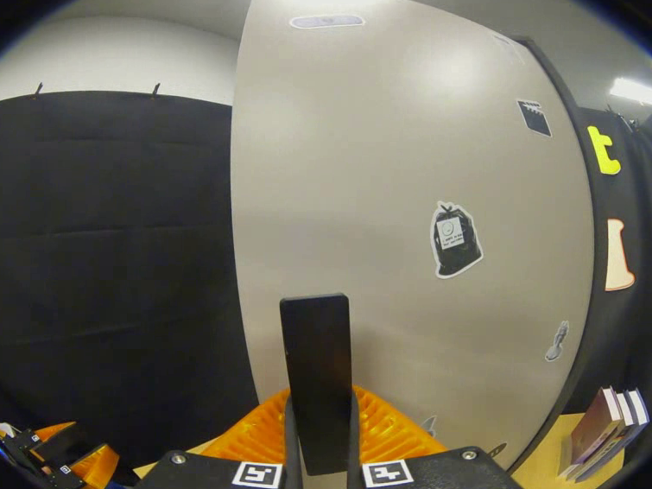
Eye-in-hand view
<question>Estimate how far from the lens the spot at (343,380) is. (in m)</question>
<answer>Around 0.113 meters</answer>
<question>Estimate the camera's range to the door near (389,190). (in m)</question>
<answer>Around 0.150 meters</answer>
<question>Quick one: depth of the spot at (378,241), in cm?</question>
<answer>Around 15.0 centimeters</answer>
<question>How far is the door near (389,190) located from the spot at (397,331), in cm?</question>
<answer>Around 9.0 centimeters</answer>
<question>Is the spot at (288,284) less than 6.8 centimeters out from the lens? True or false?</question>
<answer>False</answer>
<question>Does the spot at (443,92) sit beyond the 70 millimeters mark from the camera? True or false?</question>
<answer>True</answer>
